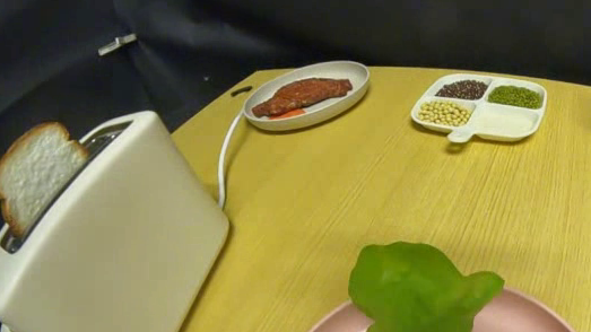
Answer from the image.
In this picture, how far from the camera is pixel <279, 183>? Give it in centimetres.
Close to 42.7 cm.
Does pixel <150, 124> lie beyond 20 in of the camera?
no
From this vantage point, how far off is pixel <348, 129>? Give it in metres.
It's roughly 0.491 m from the lens.
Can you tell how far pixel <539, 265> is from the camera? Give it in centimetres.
Looks like 22.3 cm.
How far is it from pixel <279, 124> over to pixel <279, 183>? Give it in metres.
Around 0.130 m, point to point.
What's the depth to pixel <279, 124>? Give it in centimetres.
About 52.2 cm.
